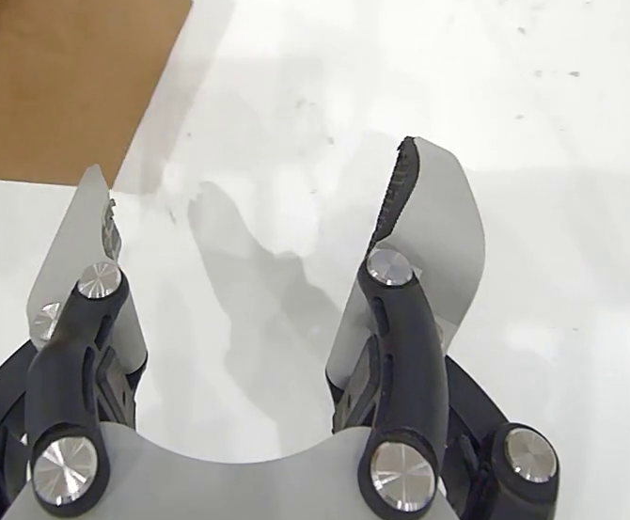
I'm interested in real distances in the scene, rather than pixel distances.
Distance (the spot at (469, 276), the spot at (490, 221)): 4.6 cm
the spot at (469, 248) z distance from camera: 9.5 cm
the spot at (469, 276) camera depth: 9.7 cm
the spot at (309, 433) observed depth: 15.6 cm
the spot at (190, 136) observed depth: 15.7 cm
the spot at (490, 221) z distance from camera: 13.6 cm
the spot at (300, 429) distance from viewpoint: 15.6 cm
